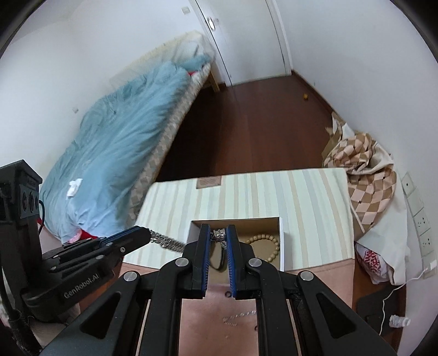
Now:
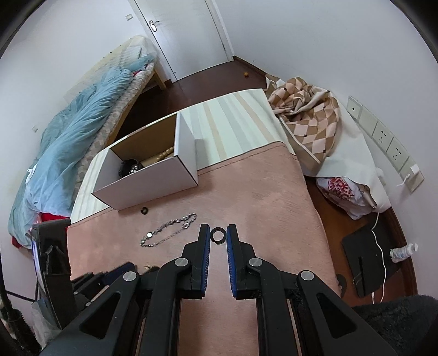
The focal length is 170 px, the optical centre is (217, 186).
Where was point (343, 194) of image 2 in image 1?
[373, 269]
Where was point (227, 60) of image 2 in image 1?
[285, 73]
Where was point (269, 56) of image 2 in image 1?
[335, 87]
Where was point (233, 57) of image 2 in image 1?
[291, 71]
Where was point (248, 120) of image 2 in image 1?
[332, 224]
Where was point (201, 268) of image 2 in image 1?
on the gripper
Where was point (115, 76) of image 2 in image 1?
[170, 75]
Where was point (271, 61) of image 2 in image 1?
[336, 93]
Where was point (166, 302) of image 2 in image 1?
on the gripper
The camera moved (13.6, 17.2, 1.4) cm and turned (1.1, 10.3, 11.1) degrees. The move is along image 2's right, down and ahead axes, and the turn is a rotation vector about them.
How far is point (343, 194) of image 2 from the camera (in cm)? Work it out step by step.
Match in image 1: (373, 269)
Lens distortion: too large to triangulate
Estimated depth ≈ 44.0 cm
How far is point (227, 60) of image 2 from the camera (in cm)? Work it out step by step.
Match in image 1: (285, 73)
Lens distortion: too large to triangulate
Estimated depth ≈ 193.2 cm
